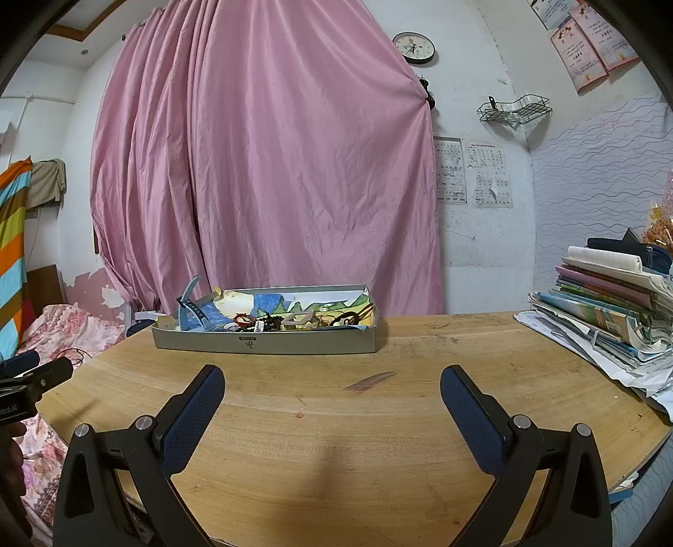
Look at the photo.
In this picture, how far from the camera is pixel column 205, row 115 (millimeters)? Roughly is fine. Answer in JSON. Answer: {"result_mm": 791}
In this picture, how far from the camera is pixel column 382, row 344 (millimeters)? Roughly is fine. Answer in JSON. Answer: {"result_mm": 343}
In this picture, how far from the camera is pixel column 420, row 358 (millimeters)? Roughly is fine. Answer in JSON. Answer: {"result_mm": 294}
